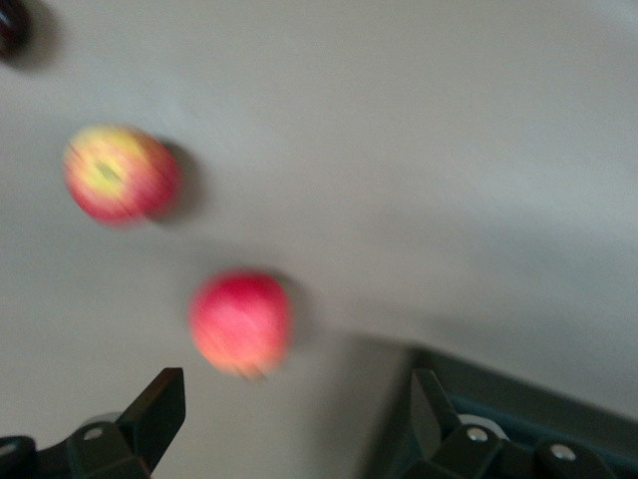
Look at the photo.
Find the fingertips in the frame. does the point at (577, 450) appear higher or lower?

Lower.

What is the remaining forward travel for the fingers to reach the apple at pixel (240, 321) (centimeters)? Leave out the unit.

11.5

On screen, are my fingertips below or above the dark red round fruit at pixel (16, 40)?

Below.

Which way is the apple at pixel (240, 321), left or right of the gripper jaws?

left

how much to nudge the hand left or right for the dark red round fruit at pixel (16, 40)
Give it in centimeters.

left by 23.3

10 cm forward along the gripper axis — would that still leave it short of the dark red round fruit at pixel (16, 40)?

Yes.

